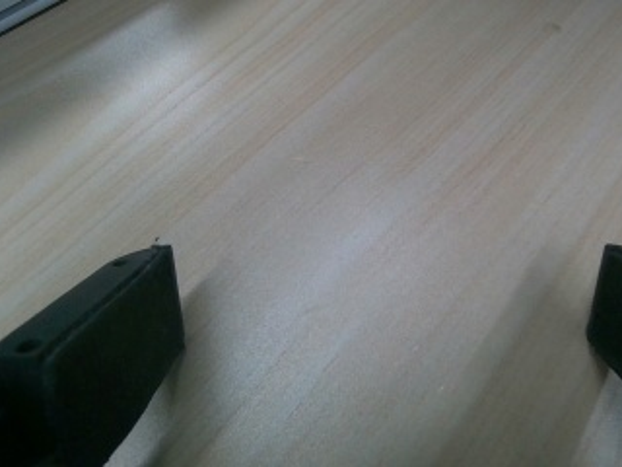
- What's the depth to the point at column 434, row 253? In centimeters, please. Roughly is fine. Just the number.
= 10
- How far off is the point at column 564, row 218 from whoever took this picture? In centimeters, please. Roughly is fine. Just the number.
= 11
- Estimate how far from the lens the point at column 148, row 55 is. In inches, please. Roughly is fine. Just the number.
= 6
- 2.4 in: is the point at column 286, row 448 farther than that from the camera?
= Yes
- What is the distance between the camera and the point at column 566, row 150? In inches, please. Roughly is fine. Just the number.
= 5
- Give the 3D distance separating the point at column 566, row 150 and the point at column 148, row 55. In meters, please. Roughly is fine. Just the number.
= 0.14
